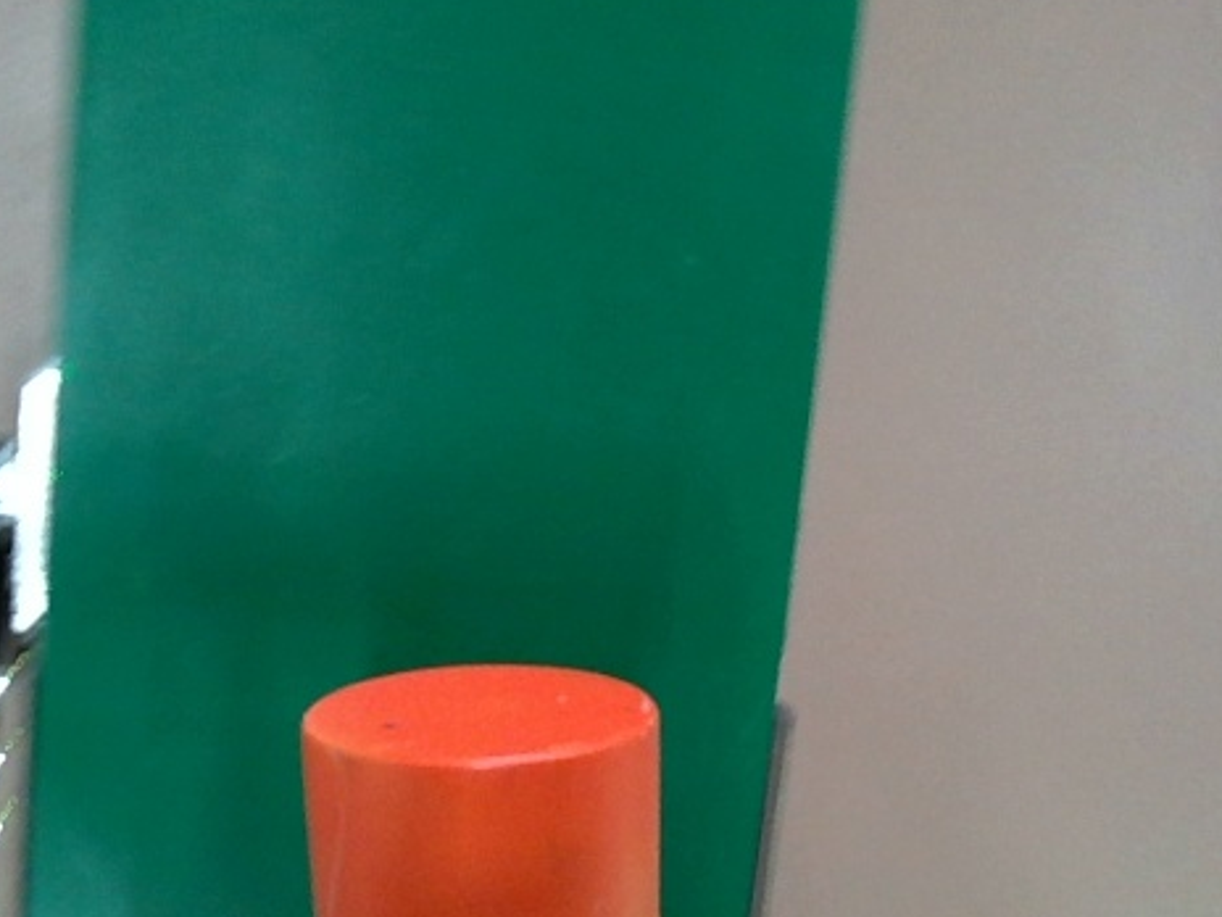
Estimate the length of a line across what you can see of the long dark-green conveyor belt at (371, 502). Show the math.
Physical size ≈ 14.7 cm
Edge pixels: (55, 482), (799, 531)
Apparent size = √((799 − 55)² + (531 − 482)²) = 746 px
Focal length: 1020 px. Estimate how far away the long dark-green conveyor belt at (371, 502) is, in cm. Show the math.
Distance from the camera = focal length × physical size / apparent size = 1020 × 14.7 / 746 = 20.1 cm
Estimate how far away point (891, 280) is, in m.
0.30
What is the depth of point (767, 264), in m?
0.21
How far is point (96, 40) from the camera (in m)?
0.17
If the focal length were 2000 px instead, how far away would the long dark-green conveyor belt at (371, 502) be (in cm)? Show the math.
Distance from the camera = focal length × physical size / apparent size = 2000 × 14.7 / 746 = 39.4 cm
